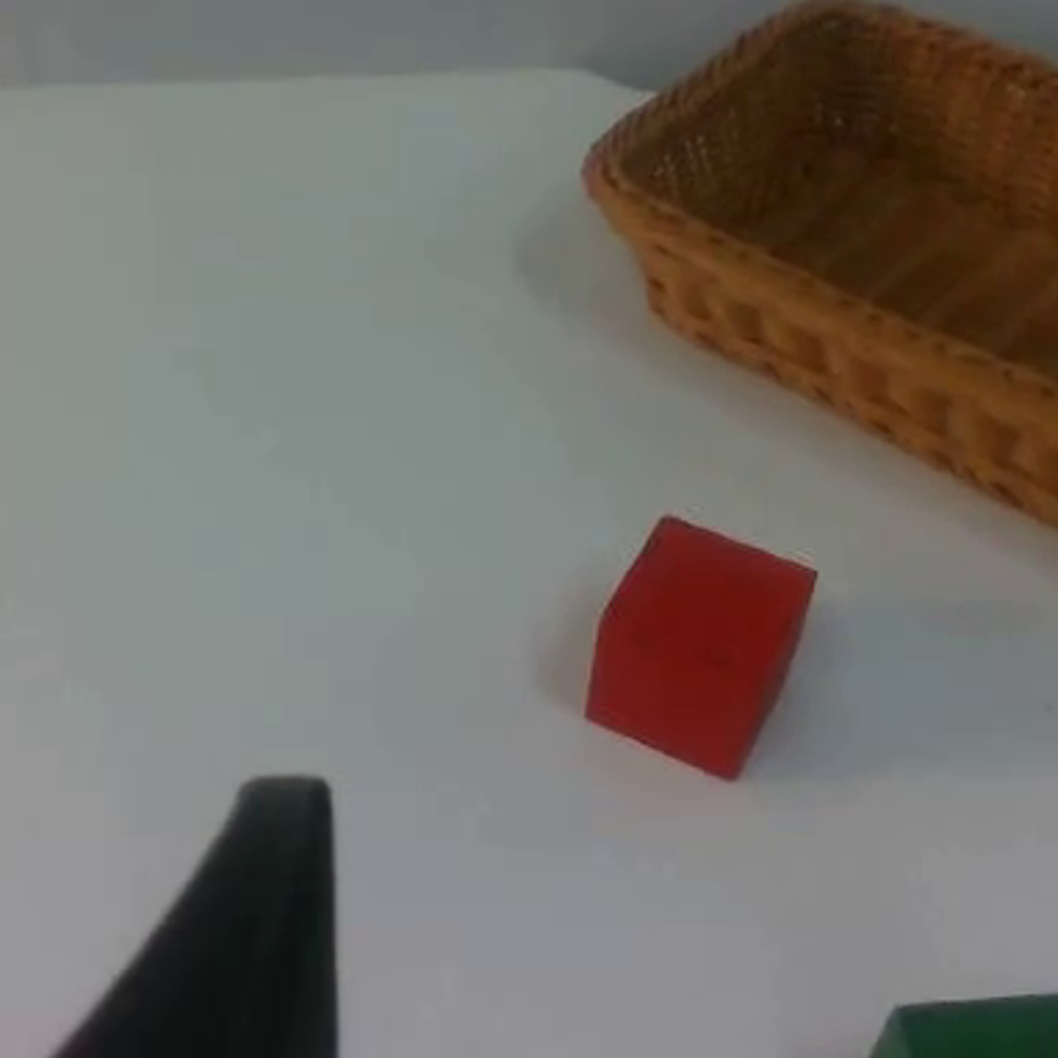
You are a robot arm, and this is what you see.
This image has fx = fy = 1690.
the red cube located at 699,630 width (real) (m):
0.052
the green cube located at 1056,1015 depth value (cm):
40.4
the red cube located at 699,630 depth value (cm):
48.6
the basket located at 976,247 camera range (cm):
68.6
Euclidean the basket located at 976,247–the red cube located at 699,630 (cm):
28.1
